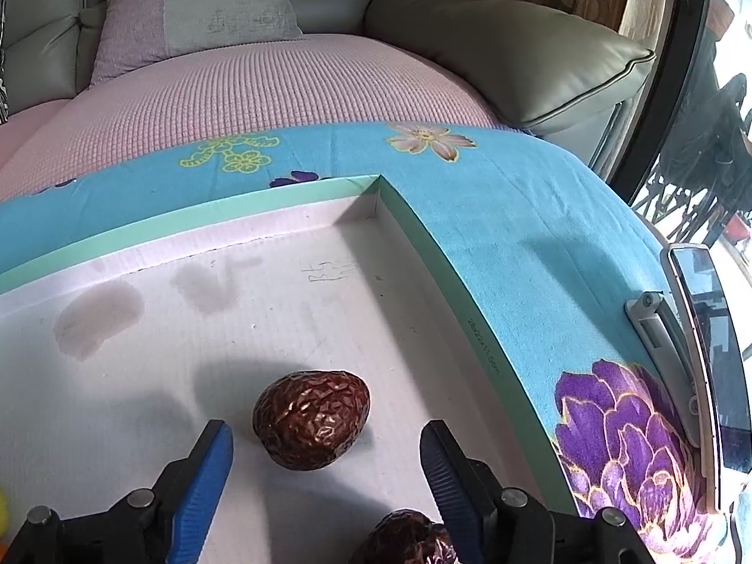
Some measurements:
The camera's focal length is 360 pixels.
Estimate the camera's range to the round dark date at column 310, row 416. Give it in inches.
4.4
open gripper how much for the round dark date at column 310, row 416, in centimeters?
3.9
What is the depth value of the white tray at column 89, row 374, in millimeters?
152
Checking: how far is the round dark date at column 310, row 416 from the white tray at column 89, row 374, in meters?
0.118
